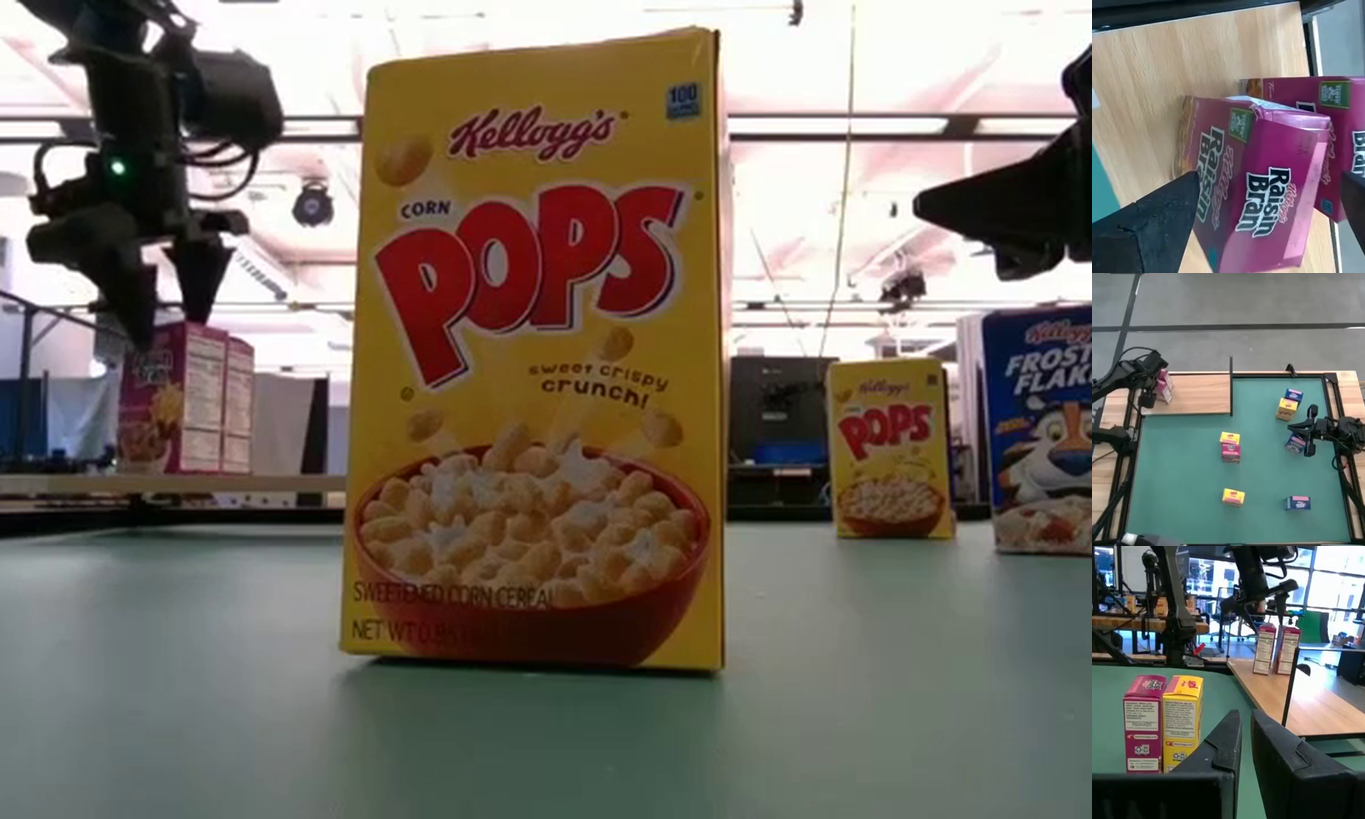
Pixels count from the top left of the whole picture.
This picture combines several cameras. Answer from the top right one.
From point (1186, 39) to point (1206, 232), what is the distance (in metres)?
0.149

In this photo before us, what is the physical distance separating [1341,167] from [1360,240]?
37mm

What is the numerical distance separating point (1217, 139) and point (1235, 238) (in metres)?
0.046

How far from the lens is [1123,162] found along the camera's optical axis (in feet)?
0.650

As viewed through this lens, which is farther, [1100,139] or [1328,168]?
[1100,139]

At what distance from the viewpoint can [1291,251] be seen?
0.107 metres

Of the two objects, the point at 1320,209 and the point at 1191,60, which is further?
the point at 1191,60

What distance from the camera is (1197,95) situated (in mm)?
208

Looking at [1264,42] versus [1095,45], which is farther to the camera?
[1264,42]

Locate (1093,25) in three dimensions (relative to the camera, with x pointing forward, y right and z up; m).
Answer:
(0.182, -0.095, 0.078)

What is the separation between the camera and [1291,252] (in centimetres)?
10.7

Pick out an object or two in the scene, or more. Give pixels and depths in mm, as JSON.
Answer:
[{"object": "Raisin Bran boxes", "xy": [1287, 178], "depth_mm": 97}]

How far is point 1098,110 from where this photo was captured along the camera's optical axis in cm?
18.6

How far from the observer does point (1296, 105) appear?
5.52 inches

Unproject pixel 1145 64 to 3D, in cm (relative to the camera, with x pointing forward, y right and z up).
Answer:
(19.1, -6.2, 5.5)

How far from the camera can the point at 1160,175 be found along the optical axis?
0.691 feet

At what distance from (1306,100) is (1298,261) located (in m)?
0.082

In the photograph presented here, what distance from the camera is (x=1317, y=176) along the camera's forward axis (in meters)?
0.103
